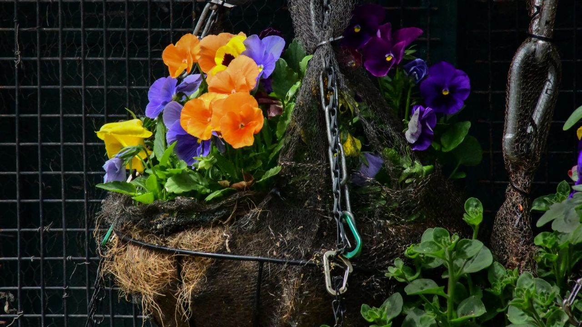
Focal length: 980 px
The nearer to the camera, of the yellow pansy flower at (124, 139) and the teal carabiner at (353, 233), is the teal carabiner.
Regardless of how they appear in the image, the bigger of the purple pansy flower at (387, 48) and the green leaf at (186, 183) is the purple pansy flower.
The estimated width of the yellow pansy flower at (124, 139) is 5 cm.
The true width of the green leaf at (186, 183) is 2 cm.
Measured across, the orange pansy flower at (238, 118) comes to 5 cm.
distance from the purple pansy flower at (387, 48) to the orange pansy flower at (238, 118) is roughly 19 cm
